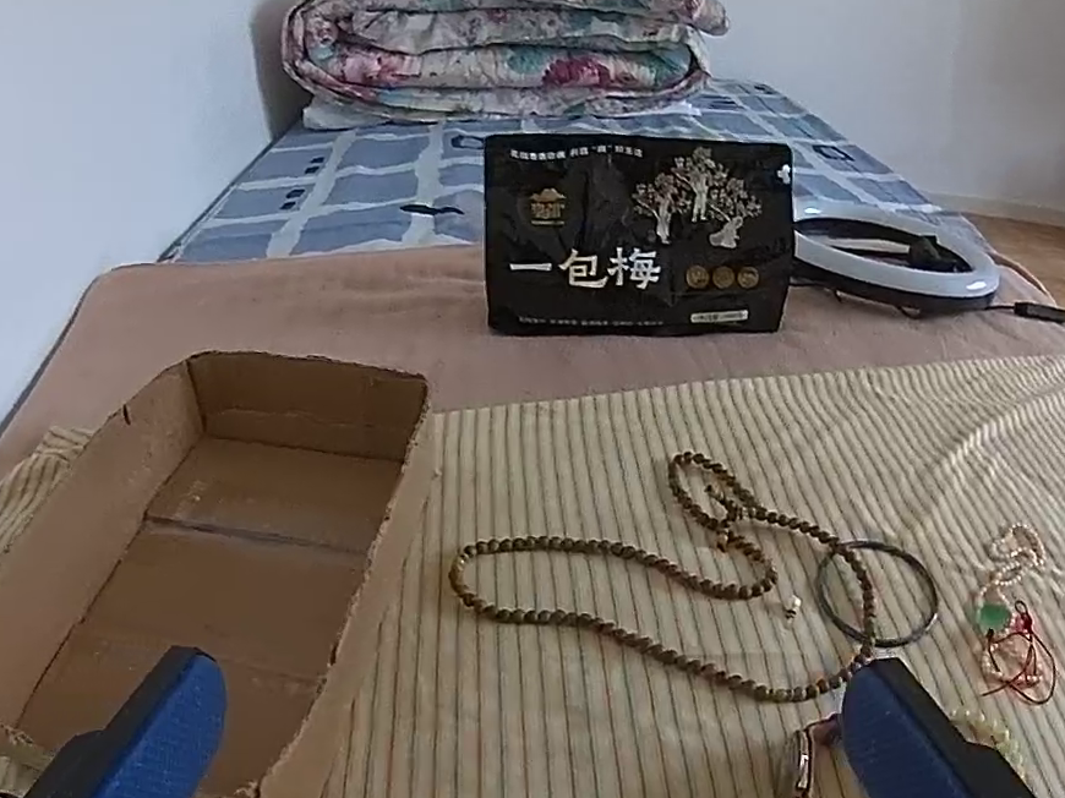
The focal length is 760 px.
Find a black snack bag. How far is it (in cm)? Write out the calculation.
Location: (607, 234)
Endpoints: (638, 333), (639, 137)
Apparent size = sqrt((639 - 638)^2 + (333 - 137)^2) = 196 px
Physical size: about 14.7 cm
Depth = focal length * physical size / apparent size = 760 * 14.7 / 196 = 57.0 cm
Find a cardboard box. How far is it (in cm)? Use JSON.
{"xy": [240, 515], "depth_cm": 39.4}
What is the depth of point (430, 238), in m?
0.74
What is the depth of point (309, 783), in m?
0.25
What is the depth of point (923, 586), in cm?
35.8
